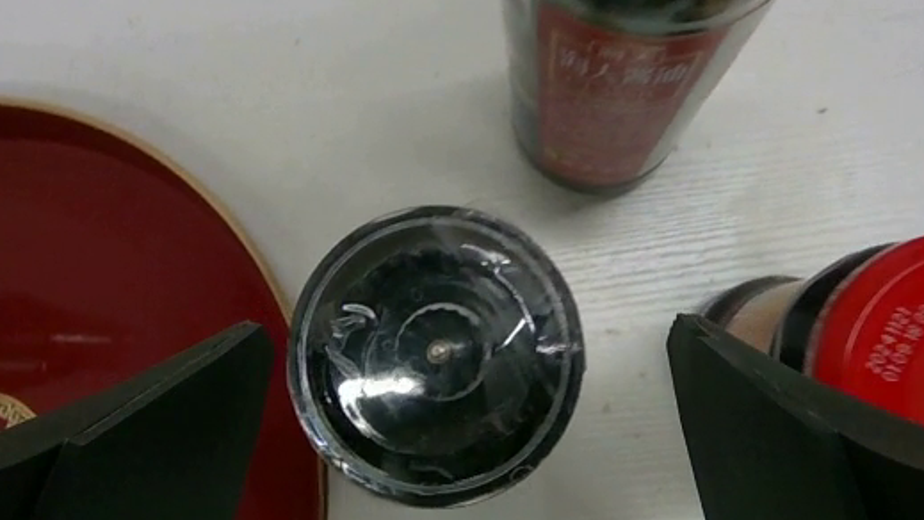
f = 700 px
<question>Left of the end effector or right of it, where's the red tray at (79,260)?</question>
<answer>left</answer>
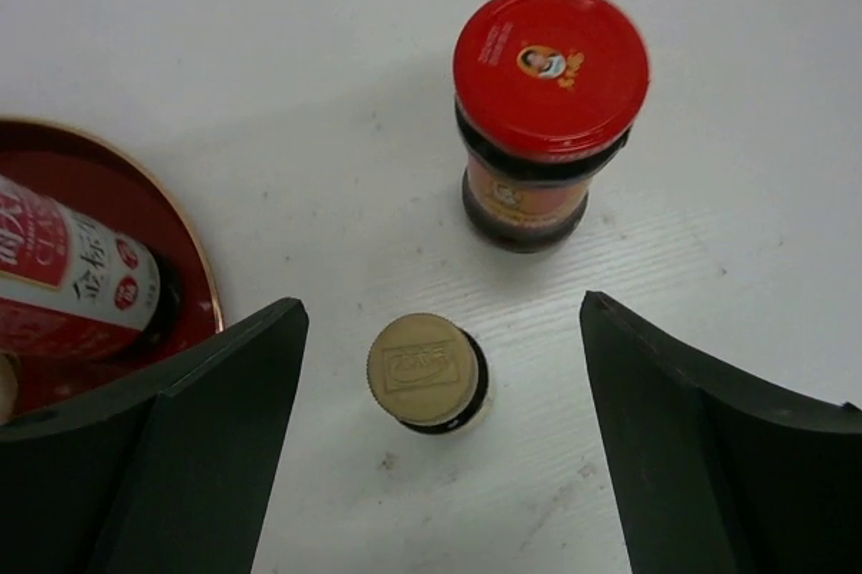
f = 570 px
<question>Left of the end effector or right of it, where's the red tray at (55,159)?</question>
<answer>left</answer>
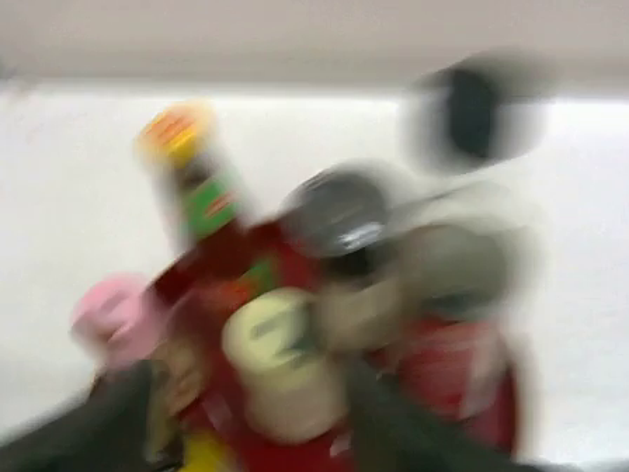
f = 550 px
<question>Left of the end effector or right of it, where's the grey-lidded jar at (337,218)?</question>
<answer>right</answer>
